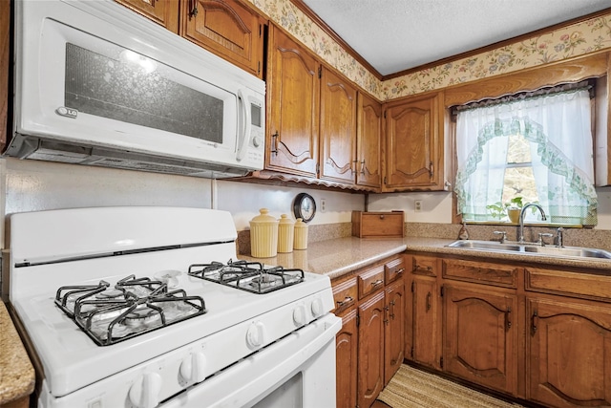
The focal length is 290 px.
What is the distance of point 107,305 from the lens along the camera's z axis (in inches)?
28.4

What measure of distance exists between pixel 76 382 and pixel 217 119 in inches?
35.3

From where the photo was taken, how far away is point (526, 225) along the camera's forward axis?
2.18 m

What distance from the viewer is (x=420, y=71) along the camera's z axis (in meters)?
2.54

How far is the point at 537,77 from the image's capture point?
204 cm

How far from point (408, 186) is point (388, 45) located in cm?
112

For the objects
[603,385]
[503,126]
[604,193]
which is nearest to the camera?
[603,385]

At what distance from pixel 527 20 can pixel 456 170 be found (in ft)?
3.62

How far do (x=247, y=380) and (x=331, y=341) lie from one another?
0.42 metres

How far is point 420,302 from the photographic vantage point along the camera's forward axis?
6.70 feet

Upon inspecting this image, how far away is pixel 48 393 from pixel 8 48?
80cm

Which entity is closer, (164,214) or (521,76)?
(164,214)

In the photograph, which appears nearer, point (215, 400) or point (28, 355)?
point (28, 355)

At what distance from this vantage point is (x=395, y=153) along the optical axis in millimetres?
2557

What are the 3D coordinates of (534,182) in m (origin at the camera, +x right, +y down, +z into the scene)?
(1.74, -0.17, 2.22)

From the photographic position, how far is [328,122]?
1.90 meters

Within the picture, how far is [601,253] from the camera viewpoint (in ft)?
5.93

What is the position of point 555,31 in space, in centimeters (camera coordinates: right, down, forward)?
(171, -118, 200)

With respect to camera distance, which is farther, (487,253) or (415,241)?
(415,241)

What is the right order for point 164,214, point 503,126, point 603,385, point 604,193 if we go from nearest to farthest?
point 164,214 → point 603,385 → point 604,193 → point 503,126

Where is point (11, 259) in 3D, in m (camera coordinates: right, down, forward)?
(-0.83, 0.16, 0.83)

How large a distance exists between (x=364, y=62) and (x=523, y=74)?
1152 millimetres

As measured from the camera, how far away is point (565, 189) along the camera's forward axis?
81.0 inches
